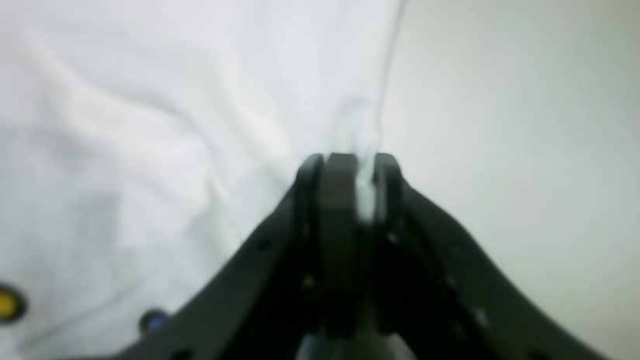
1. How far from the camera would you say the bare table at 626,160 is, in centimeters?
That's 10.8 cm.
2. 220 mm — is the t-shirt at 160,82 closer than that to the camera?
Yes
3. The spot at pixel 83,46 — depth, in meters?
Roughly 0.133 m.
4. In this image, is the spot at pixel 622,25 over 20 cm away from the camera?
No
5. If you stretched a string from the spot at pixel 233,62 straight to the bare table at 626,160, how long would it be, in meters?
0.114 m
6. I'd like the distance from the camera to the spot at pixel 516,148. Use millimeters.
The camera is 110 mm from the spot at pixel 516,148.
